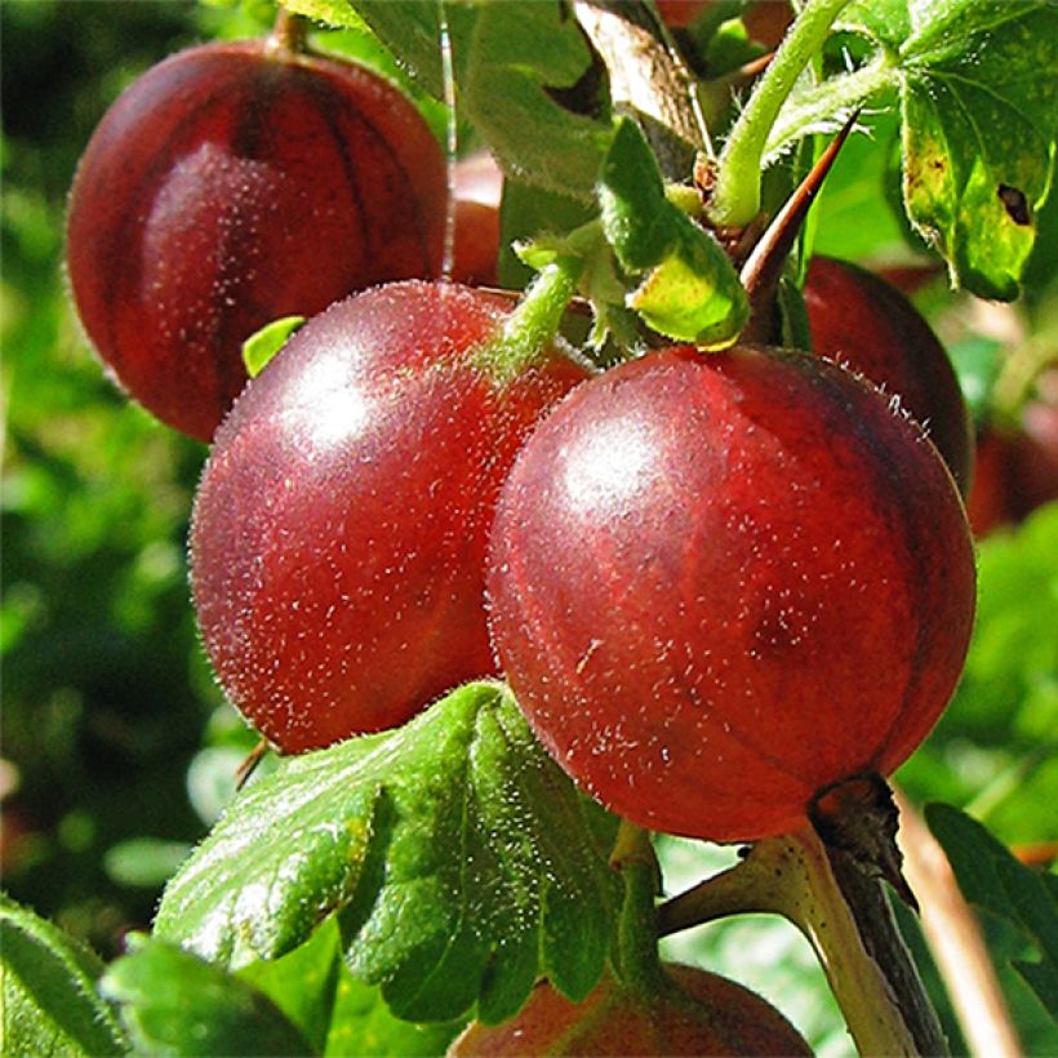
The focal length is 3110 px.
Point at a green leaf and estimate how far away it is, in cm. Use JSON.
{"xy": [412, 865], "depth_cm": 12.0}
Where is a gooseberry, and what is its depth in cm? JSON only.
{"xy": [728, 586], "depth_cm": 11.1}
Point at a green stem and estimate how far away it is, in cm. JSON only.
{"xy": [638, 911], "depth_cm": 12.9}
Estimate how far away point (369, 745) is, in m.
0.124
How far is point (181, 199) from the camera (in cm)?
14.5
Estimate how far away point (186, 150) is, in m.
0.146
